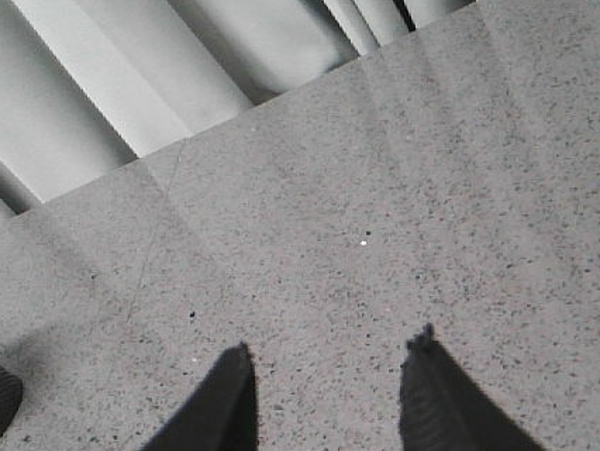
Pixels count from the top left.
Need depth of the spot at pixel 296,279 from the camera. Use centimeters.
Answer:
41.8
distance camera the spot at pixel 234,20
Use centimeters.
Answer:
65.3
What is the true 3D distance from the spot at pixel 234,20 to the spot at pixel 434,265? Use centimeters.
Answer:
38.4
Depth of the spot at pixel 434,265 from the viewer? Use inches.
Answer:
14.4
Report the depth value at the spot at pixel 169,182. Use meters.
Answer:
0.612
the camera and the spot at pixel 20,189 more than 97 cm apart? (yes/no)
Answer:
no
